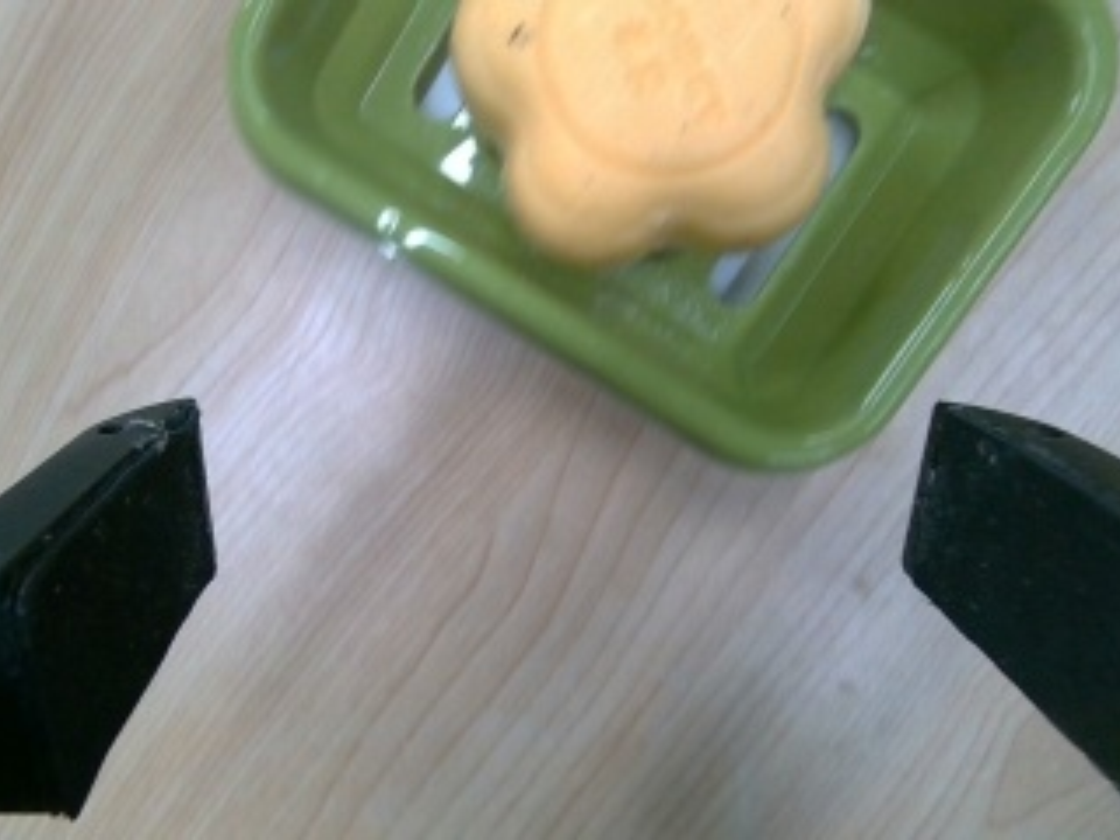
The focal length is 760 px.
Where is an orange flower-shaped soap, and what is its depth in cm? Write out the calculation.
Position in the image: (656, 113)
Edge pixels: (488, 133), (827, 133)
Apparent size = 827 - 488 = 339 px
Real size ≈ 5.0 cm
Distance from the camera = focal length * real size / apparent size = 760 * 5.0 / 339 = 11.2 cm
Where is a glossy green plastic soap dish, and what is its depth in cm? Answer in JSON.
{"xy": [946, 292], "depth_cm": 12.1}
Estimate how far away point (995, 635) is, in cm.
8.2
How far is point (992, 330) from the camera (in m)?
0.154
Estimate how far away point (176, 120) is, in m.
0.164
